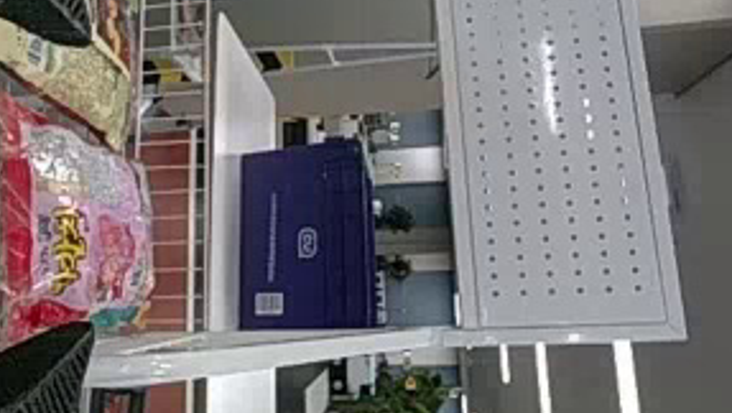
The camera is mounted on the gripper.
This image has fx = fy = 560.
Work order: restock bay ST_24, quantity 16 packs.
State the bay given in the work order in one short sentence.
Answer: The bay to restock is ST_24.
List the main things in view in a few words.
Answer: packaged bags, storage crate, wire rack, perforated panel, plants
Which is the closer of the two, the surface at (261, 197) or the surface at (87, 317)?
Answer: the surface at (87, 317)
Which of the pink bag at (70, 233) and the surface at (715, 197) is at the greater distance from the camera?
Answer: the surface at (715, 197)
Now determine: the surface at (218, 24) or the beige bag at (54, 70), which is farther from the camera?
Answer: the surface at (218, 24)
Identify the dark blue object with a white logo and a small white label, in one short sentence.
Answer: It is a plastic storage crate.
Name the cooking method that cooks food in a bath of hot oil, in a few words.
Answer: deep frying
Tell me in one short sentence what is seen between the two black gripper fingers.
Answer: A pink plastic bag with yellow lettering is between the fingers.
